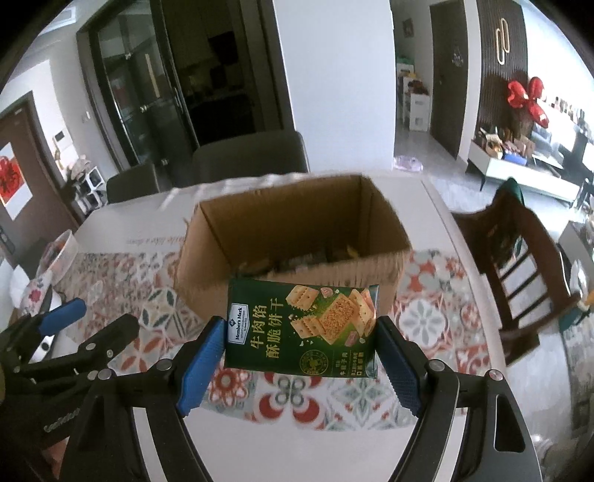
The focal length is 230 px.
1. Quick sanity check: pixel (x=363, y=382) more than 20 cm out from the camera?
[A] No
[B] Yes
[B]
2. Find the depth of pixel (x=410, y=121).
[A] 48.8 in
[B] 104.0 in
[B]
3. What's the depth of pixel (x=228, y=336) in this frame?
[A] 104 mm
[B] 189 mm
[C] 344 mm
[A]
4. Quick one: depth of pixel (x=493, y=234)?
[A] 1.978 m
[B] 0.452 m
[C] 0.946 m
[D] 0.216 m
[B]
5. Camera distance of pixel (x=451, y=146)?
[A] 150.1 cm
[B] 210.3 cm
[B]
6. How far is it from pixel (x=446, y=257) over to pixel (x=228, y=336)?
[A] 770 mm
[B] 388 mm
[B]
